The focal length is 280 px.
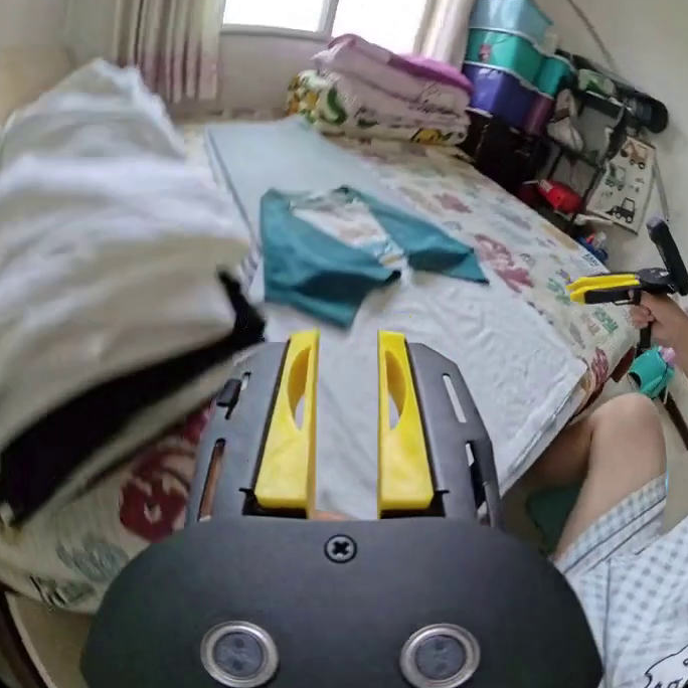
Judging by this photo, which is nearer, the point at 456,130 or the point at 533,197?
the point at 456,130

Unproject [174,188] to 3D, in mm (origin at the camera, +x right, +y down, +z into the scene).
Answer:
(-124, -111, 165)

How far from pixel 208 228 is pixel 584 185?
315.5 centimetres

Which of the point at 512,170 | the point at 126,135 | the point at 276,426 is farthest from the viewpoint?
the point at 512,170

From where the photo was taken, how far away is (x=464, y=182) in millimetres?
1282

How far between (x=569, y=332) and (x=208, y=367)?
87.8 cm

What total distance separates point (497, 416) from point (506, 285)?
433 mm

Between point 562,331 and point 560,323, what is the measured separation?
0.034 meters

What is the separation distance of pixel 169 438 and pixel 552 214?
9.245 ft

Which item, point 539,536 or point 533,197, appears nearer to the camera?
point 539,536

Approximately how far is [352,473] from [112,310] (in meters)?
0.303

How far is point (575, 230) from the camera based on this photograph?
182.1cm

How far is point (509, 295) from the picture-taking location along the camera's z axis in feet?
2.121

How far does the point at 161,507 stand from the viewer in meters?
0.245

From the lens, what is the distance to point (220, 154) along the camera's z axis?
2.987 ft

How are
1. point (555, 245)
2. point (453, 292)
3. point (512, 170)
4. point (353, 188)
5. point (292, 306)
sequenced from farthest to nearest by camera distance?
point (512, 170) → point (555, 245) → point (353, 188) → point (453, 292) → point (292, 306)

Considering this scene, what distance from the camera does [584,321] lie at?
71.4cm

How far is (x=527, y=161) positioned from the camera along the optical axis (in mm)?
1912

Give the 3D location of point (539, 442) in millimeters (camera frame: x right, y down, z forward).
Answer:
(332, 172, 399)

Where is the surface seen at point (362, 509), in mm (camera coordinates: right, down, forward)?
(21, 195, 303)

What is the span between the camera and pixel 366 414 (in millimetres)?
378

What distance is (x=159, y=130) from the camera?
0.631 feet

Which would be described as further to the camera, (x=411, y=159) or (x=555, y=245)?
(x=411, y=159)
